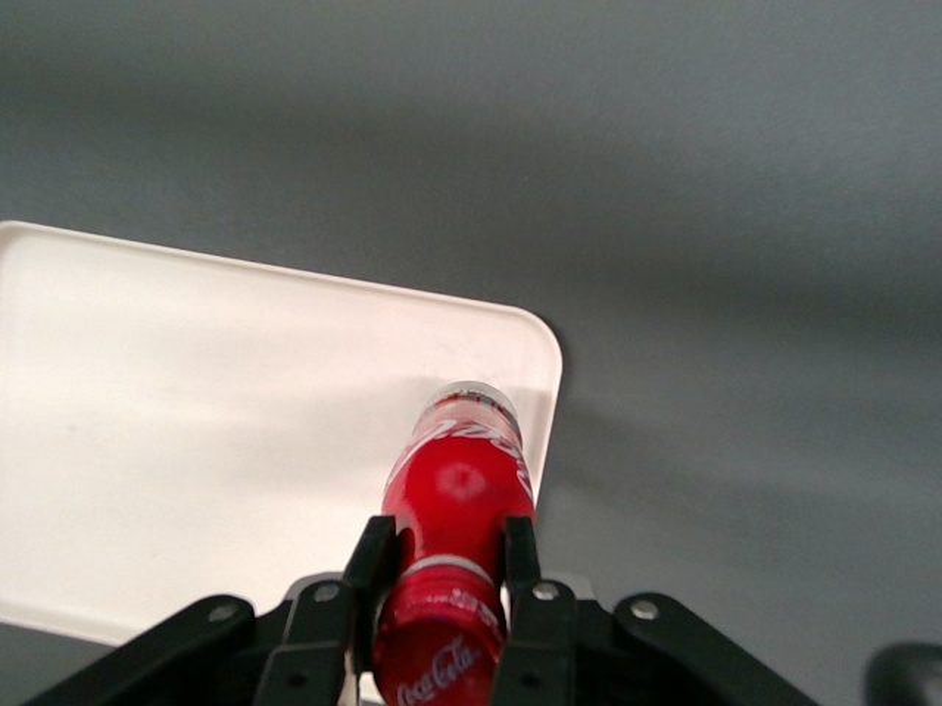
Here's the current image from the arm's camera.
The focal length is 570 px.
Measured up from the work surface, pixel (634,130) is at 0.0 cm.
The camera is 33.4 cm above the work surface.
